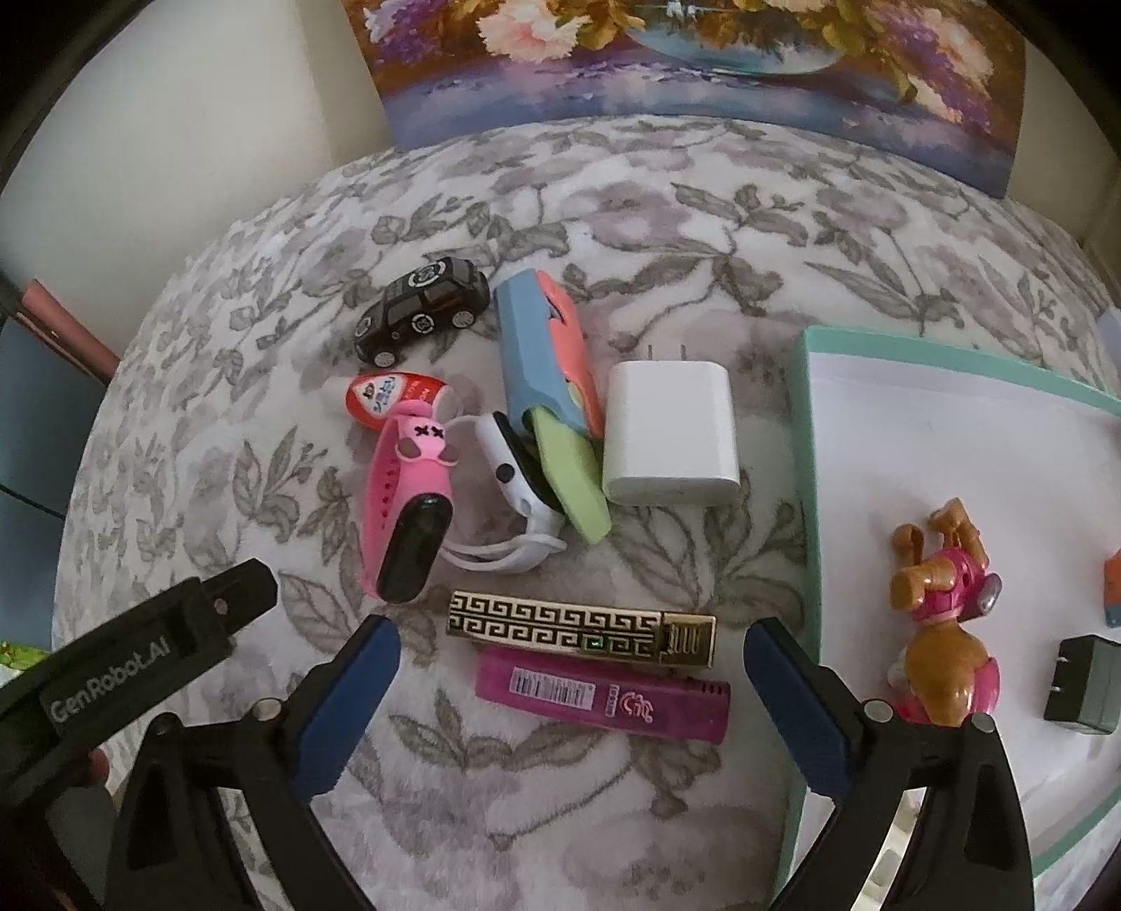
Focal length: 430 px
**what is distance of the magenta lighter seen at 601,694 to the camera**
About 11.9 cm

**From the camera, how far is the gold-and-black patterned lighter seen at 616,634?**
About 11.6 cm

**Does the gold-and-black patterned lighter seen at 616,634 measure wider than 3 cm across?**
No

